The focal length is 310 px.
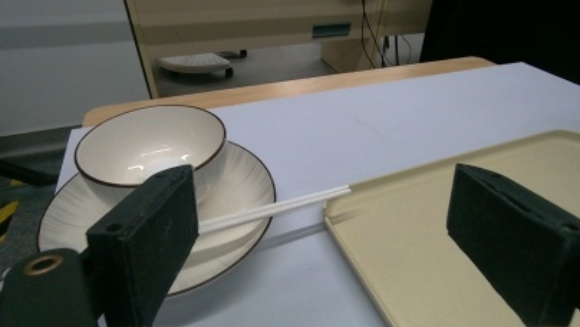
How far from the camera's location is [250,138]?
381mm

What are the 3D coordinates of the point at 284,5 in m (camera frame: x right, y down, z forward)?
(-0.022, -0.698, 1.362)

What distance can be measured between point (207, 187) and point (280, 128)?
18.0 cm

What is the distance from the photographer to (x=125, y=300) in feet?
0.21

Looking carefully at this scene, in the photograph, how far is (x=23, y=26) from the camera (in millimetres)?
1054

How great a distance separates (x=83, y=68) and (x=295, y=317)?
4.407 ft

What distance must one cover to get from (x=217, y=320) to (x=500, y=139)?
15.73 inches

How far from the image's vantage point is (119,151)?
27.1 centimetres

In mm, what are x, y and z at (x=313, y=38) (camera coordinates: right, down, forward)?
(115, -610, 1506)

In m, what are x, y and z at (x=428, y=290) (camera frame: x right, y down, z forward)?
(0.104, 0.095, 0.233)

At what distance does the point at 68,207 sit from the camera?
25.7 centimetres

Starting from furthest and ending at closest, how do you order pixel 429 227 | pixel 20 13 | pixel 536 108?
pixel 20 13 → pixel 536 108 → pixel 429 227

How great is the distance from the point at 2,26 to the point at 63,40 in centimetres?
16.4

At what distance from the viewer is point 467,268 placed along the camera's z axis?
0.815ft

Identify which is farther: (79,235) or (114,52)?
(114,52)

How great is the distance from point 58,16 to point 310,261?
130.4cm

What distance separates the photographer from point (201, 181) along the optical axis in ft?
0.76

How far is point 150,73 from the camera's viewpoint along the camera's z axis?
130.0 cm

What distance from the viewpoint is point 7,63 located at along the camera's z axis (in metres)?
1.09

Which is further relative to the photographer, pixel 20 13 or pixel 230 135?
pixel 20 13

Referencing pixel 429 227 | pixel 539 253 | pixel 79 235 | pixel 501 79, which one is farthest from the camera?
pixel 501 79

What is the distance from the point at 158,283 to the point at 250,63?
2080 millimetres

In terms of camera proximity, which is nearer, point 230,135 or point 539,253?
point 539,253
